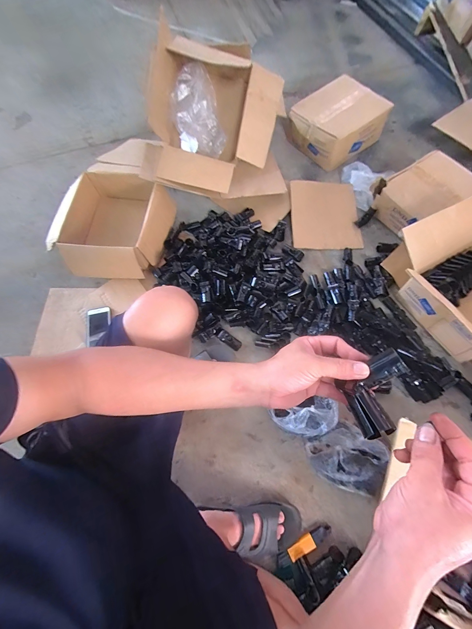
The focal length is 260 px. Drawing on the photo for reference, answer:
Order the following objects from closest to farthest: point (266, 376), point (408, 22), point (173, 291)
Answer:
point (266, 376), point (173, 291), point (408, 22)

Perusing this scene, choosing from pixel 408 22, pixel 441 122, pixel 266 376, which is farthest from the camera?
pixel 408 22

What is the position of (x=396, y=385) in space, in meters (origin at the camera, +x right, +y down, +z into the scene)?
(0.467, 0.206, 0.764)

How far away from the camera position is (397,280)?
2.972 feet

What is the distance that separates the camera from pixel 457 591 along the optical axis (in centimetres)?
57.1

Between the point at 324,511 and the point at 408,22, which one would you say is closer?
the point at 324,511

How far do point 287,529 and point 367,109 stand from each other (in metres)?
1.492

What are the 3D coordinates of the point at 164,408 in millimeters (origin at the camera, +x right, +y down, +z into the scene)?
(-96, 126, 355)

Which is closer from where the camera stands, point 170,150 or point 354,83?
point 170,150

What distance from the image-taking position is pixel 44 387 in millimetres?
294

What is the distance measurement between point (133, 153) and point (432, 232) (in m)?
1.125

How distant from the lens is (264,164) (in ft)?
3.390

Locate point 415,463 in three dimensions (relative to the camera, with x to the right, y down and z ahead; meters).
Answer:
(0.175, 0.145, 0.257)

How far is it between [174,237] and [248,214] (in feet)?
0.980

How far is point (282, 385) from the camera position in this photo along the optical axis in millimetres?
321

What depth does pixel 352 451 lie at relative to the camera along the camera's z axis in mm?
698

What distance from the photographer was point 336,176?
1098mm

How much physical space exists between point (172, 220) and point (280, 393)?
36.52 inches

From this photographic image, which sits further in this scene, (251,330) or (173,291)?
(251,330)

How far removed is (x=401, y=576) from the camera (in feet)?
0.729

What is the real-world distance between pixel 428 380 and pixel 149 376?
80.3 cm

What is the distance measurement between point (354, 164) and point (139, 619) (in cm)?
141.3

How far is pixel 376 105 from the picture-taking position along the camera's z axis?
107.3cm
